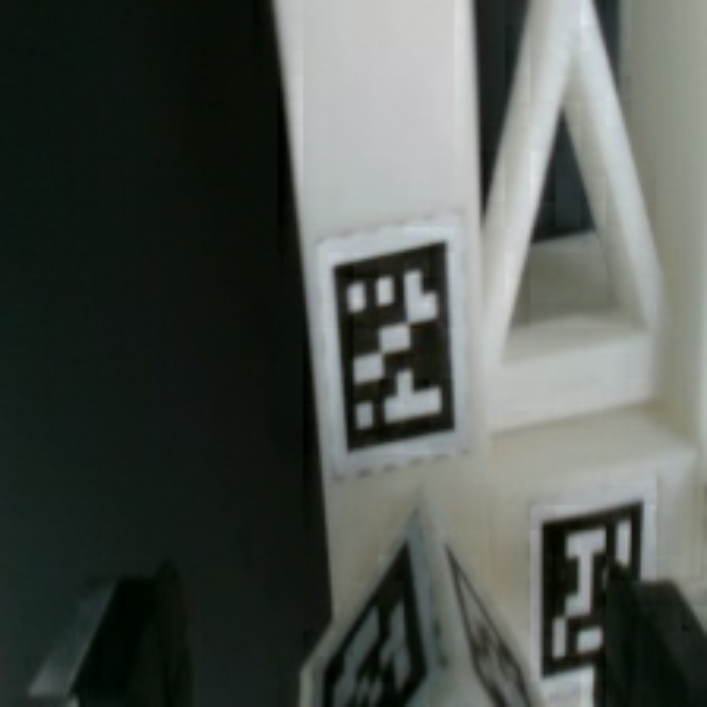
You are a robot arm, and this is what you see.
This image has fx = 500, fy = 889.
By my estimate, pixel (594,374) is 10.2 cm from the camera.
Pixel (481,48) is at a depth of 18.0 cm.
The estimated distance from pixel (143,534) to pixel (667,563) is 18.9 cm.
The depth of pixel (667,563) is 10.0 cm.
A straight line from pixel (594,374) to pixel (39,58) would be 18.5 cm long.
